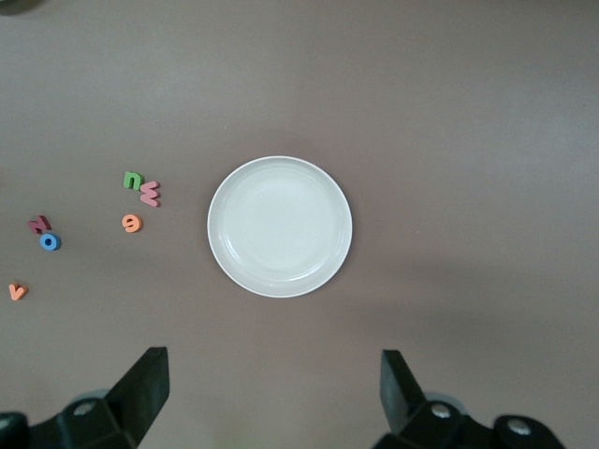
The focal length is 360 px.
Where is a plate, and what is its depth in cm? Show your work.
Location: (279, 215)
Edge pixels: (208, 226), (351, 226)
Size in the image = 351 − 208 = 143 px
Actual size ≈ 19.8 cm
Depth = focal length × actual size ÷ size in the image = 360 × 19.8 ÷ 143 = 49.8 cm
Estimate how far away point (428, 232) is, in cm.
51.4
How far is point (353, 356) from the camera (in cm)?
55.5
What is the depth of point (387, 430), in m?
0.577
